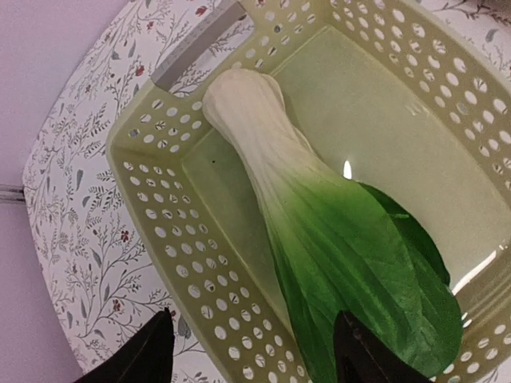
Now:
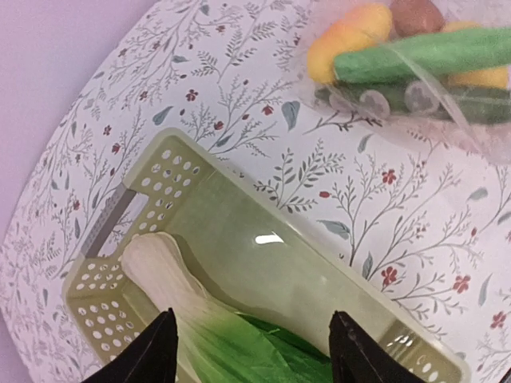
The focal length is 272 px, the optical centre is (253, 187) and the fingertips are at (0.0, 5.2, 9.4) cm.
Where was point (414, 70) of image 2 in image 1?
out of view
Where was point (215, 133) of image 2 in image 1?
out of view
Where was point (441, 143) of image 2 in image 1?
out of view
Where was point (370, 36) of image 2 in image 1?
out of view
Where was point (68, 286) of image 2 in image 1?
[118, 128]
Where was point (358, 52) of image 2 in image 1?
out of view
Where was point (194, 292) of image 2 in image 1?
[298, 143]
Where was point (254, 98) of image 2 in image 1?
out of view
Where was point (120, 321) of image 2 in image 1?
[174, 191]
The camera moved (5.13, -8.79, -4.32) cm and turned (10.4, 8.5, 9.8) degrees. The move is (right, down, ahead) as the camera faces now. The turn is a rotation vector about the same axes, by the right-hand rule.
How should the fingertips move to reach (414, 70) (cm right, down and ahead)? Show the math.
Same point in image 1: out of view, so can't triangulate
Depth by eye ≈ 15.8 cm
Right of the camera ≈ 11.5 cm
Down from the camera ≈ -8.3 cm
From the fingertips = (right, down, depth) − fingertips = (11.5, -8.3, 15.8) − (0.0, 5.2, 9.4) = (11.5, -13.5, 6.4) cm
Between the fingers? no
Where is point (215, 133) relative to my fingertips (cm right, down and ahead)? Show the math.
Same point in image 1: out of view, so can't triangulate
Depth by eye ≈ 28.7 cm
Right of the camera = (x − centre x) × depth / focal length = (215 − 253) × 28.7 / 272 = -4.0 cm
Down from the camera = (y − centre y) × depth / focal length = (133 − 187) × 28.7 / 272 = -5.7 cm
From the fingertips = (right, down, depth) − fingertips = (-4.0, -5.7, 28.7) − (0.0, 5.2, 9.4) = (-4.0, -10.9, 19.3) cm
Between the fingers? no
